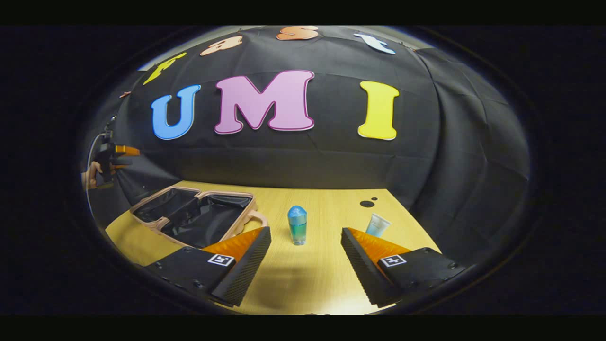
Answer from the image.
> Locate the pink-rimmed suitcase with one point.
<194, 219>
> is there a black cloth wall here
yes
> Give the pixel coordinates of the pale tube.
<377, 224>
